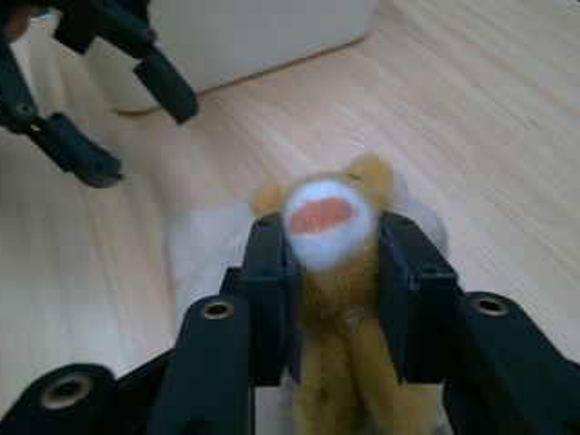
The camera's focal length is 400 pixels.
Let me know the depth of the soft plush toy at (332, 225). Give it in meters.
It's about 0.084 meters away.
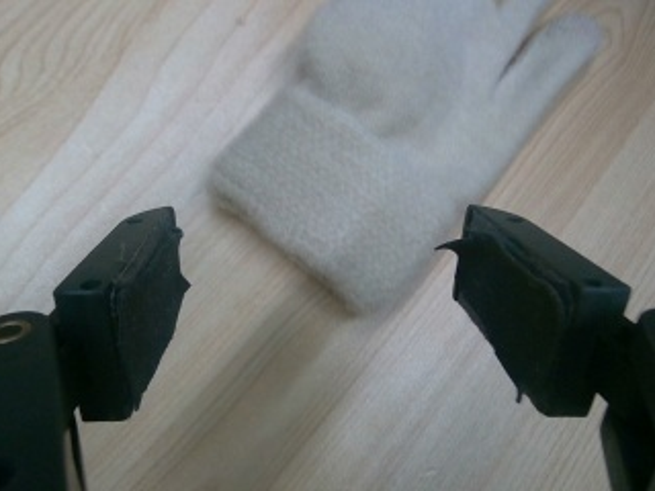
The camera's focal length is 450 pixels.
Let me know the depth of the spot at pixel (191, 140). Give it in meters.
It's about 0.162 meters away.
